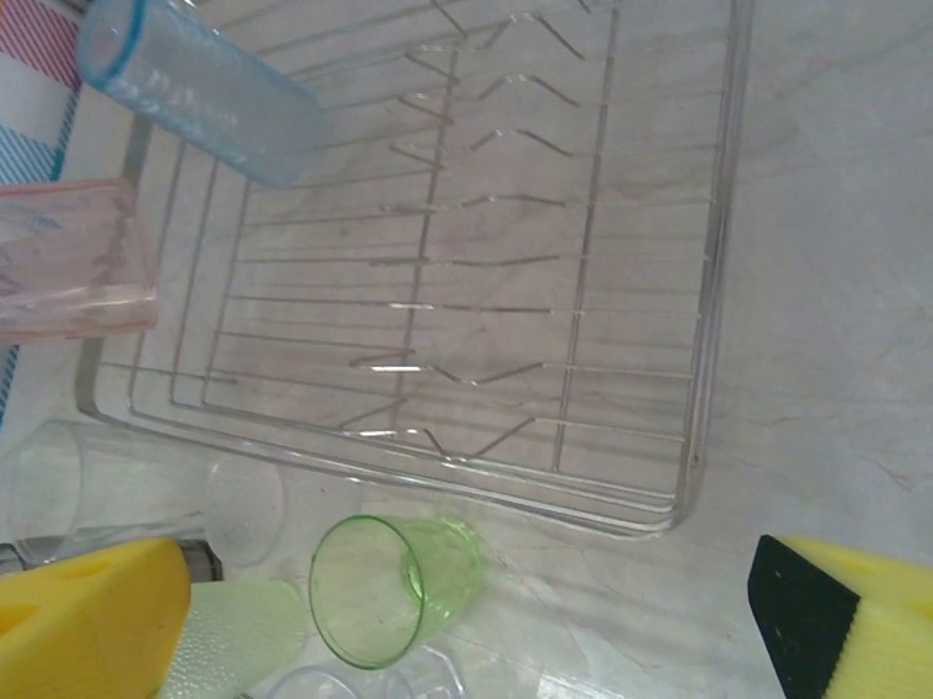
- Q: lateral offset of the yellow-green cup at (241, 632) from the end effector's fingertips.
A) 13.6 cm left
B) 13.6 cm right
- A
- Distance of the blue cup at (197, 74) from the gripper fingertips?
A) 38.6 cm
B) 19.8 cm
- A
- The green cup at (392, 583) — how much sideways and how much up or down to line up?
A) 4.4 cm right; 21.7 cm up
B) 4.4 cm left; 21.7 cm down
C) 4.4 cm left; 21.7 cm up
D) 4.4 cm right; 21.7 cm down
- B
- Does the rack at (715, 290) appear on the right-hand side relative to the gripper?
A) Yes
B) No
- A
- Determine the axial distance between the fingertips and the rack at (715, 290).
A) 21.7 cm
B) 12.4 cm
- A
- How much do I need to move up or down, in my own frame, to center the gripper on the yellow-green cup at (241, 632)?
A) 23.7 cm down
B) 23.7 cm up
- A
- The green cup at (392, 583) — how far ahead of the fingertips along the approach axis?
A) 18.9 cm
B) 13.4 cm
C) 26.7 cm
- A
